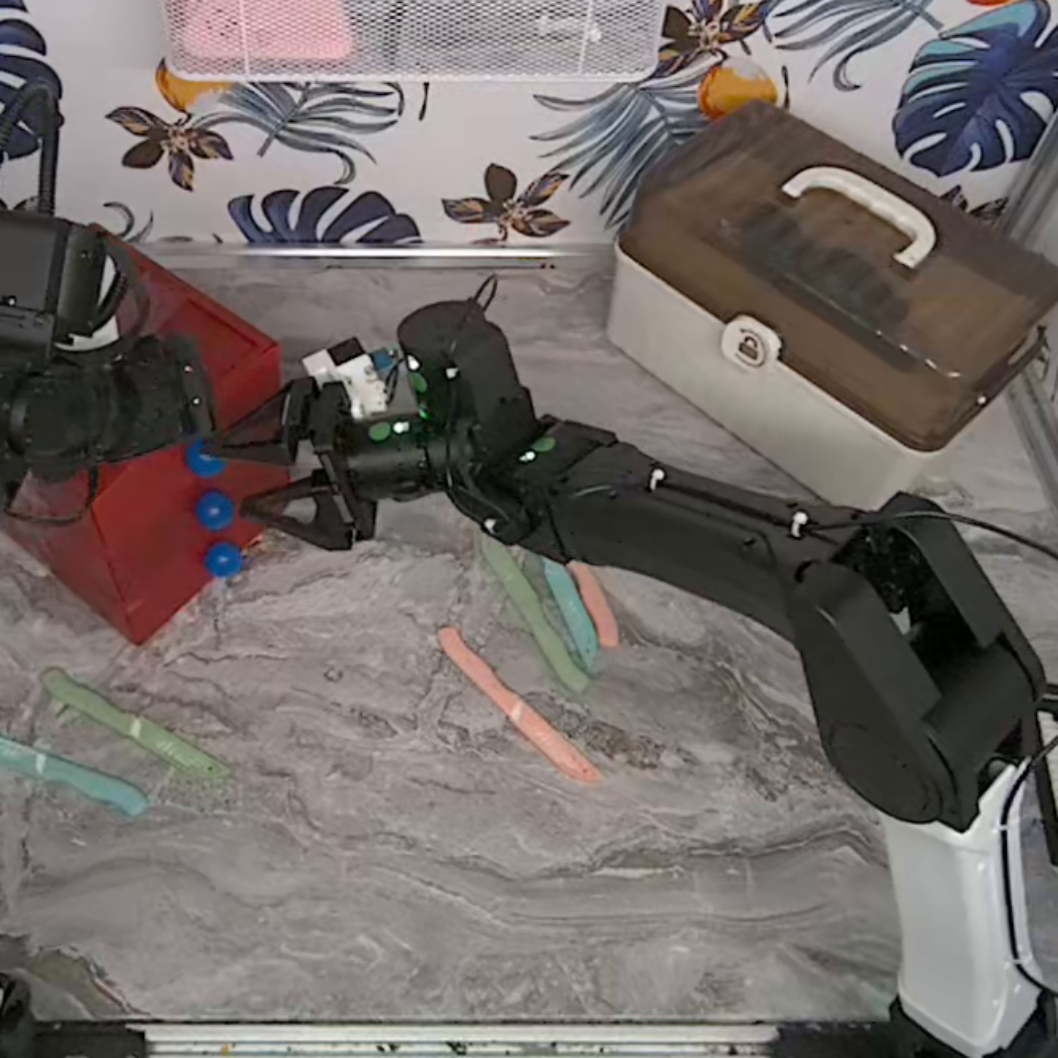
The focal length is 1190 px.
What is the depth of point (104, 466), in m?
0.714
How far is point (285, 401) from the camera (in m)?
0.799
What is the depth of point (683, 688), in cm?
94.2
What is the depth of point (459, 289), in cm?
122.0
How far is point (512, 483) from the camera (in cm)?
71.0
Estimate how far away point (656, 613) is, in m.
0.987
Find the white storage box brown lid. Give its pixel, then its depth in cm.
(772, 253), 94.6 cm
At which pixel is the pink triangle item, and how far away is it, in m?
(277, 13), 0.894 m
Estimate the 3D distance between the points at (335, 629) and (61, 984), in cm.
32.4
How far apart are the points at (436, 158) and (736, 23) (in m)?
0.309
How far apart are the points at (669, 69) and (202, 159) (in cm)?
46.3
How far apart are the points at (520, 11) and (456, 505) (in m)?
0.458
